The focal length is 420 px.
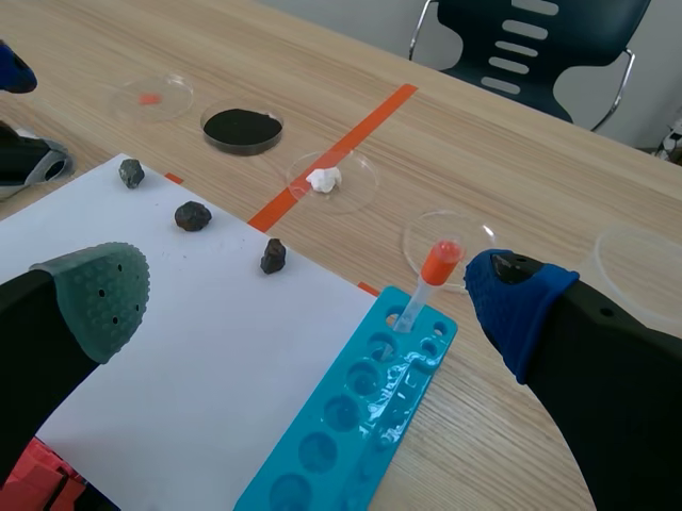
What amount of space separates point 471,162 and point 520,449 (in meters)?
0.30

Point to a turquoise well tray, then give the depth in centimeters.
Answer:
(341, 410), 21.4 centimeters

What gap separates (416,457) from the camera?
0.27 meters

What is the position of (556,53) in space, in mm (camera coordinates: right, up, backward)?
(531, 508, -1048)

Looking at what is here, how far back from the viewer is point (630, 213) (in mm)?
445

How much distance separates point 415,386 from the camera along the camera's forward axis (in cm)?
23.0

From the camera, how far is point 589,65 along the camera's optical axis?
1.05 meters

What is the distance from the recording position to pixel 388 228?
392 mm

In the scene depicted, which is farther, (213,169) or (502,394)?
(213,169)

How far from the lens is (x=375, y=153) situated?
458 millimetres

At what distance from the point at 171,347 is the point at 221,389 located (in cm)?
4.9

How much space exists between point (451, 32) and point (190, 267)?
1480mm

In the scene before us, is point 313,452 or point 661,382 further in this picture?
point 313,452

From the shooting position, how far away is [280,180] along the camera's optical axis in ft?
1.36

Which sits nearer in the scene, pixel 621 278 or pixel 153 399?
pixel 153 399

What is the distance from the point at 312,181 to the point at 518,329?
1.087ft

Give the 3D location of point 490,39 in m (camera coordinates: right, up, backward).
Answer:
(0.371, 0.555, -1.073)

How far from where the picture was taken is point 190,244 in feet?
1.16
